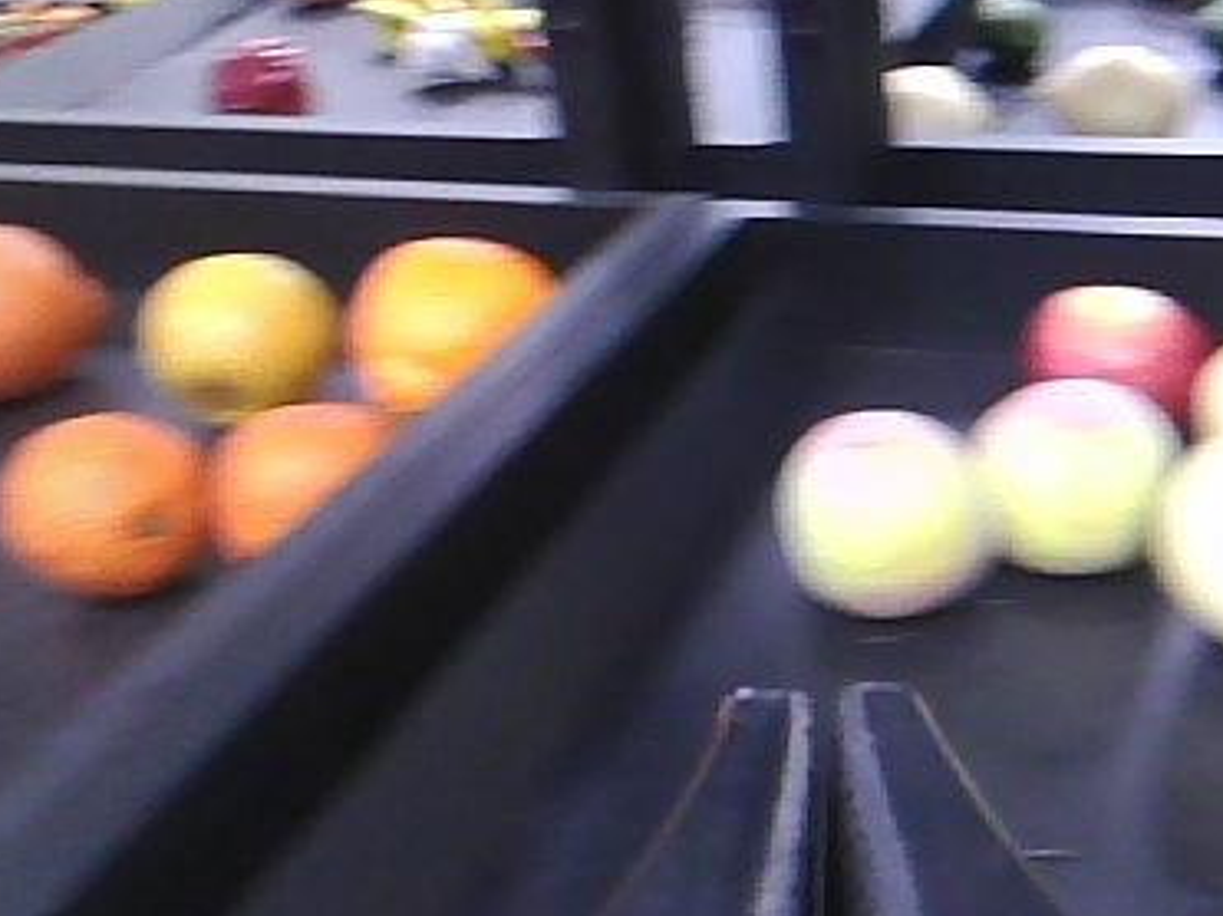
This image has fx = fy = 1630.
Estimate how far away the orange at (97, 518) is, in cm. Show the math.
True size: about 7.3 cm
Edge pixels: (97, 413), (97, 594)
Apparent size = 594 - 413 = 181 px
Depth = focal length * true size / apparent size = 1630 * 7.3 / 181 = 65.7 cm
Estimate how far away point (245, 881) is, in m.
0.46
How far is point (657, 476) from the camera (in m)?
0.72
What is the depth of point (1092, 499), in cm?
61.4
